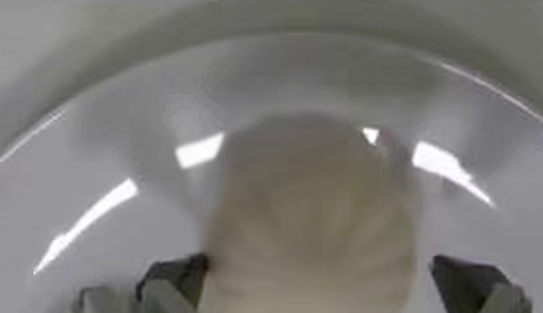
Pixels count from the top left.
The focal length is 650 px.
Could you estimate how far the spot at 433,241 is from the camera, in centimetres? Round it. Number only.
26
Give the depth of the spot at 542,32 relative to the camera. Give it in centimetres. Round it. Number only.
26
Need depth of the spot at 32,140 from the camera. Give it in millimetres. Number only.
225
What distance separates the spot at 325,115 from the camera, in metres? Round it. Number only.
0.24
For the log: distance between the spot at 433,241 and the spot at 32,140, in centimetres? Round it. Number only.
16
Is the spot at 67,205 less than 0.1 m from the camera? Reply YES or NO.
NO.
